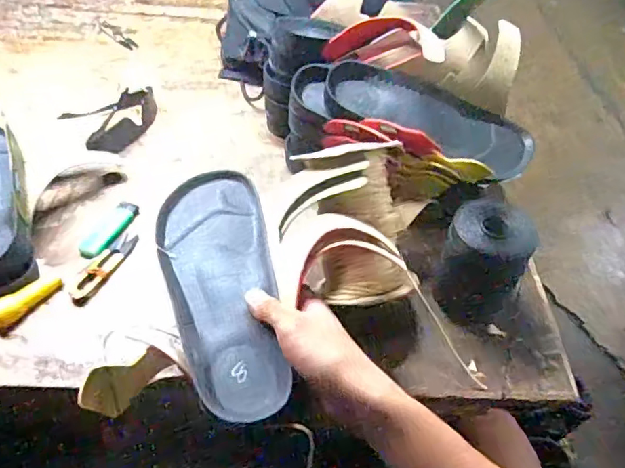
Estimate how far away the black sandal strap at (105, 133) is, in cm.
71.6
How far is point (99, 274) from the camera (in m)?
0.557
